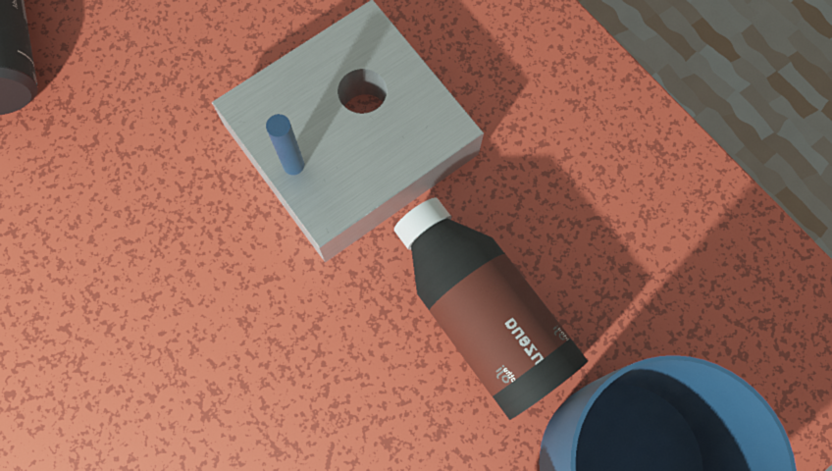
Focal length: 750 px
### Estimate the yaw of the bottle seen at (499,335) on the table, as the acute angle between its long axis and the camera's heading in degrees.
roughly 39°

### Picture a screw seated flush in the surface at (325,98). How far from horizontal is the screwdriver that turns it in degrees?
roughly 90°

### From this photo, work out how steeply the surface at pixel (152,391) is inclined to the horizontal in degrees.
roughly 0°

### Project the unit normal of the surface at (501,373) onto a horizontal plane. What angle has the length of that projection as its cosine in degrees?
roughly 47°

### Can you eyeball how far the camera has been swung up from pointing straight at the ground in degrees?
roughly 16°

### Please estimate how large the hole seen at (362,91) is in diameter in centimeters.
roughly 3 centimetres

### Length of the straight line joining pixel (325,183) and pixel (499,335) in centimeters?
roughly 13 centimetres

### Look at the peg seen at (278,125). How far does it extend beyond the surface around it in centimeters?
roughly 5 centimetres

